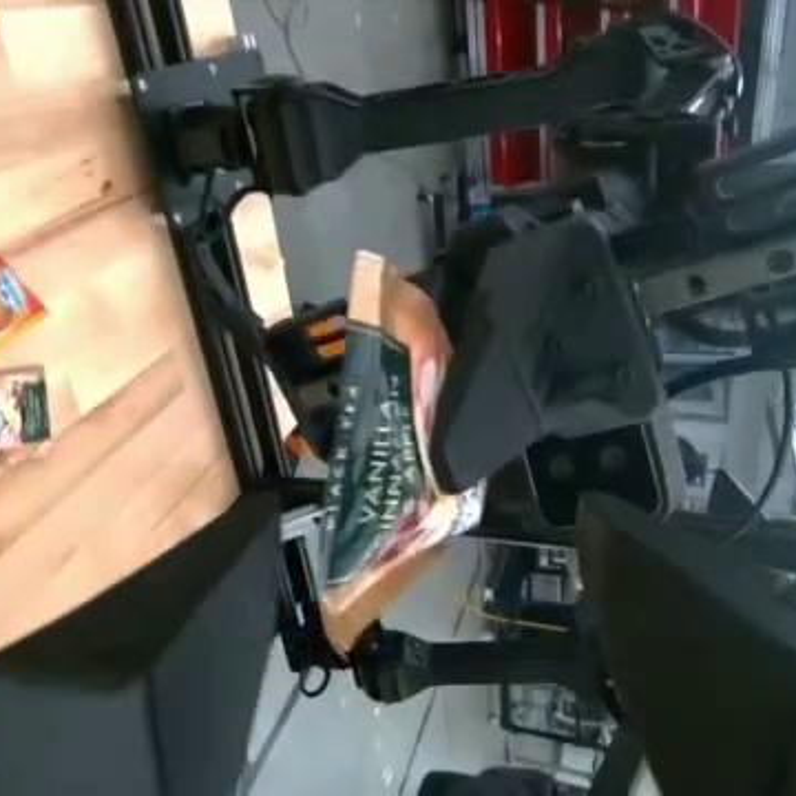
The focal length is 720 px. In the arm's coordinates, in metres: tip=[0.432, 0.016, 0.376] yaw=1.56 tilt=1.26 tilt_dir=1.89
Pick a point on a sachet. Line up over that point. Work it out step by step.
Sachet: at (381, 443)
Where the gripper would land: left of the image
Offset right in the image ≈ 0.021 m
Offset up in the image ≈ 0.011 m
Image right, in the arm's axes = (cos(yaw), sin(yaw)) = (cos(1.56), sin(1.56)) = (0.011, 1.000)
Image up, in the arm's axes = (-sin(yaw), cos(yaw)) = (-1.000, 0.011)
Move = offset right × image right + offset up × image up = 0.021 × (0.011, 1.000) + 0.011 × (-1.000, 0.011) = (-0.011, 0.021) m
Target = tip + move = (0.432, 0.016) + (-0.011, 0.021) = (0.421, 0.037) m
Distance to move = √((-0.011)² + 0.021²) = 0.024 m
Already lined up (within 0.02 m)? 0.024 ≥ 0.02, so no
